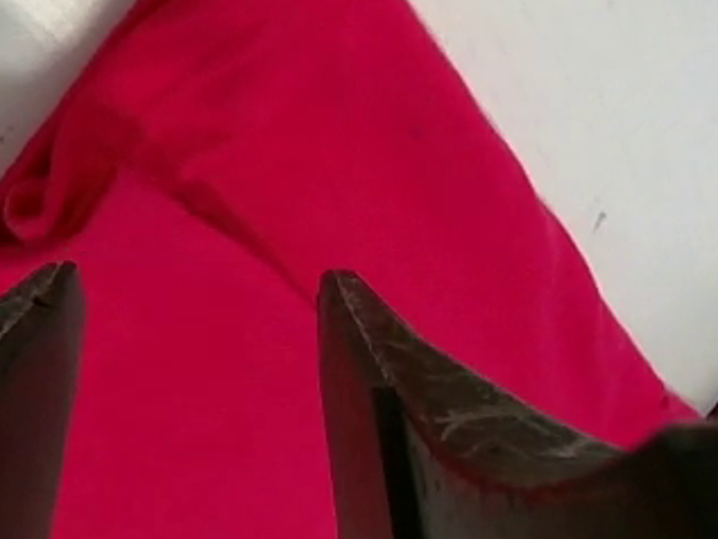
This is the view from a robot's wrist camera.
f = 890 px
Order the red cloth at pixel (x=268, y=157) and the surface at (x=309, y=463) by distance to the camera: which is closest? red cloth at pixel (x=268, y=157)
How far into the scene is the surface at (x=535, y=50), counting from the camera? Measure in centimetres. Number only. 28.3
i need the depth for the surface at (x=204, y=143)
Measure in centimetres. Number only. 19.7
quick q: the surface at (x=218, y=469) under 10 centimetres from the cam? No.
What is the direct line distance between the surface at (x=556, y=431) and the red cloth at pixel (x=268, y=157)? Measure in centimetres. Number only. 14.3
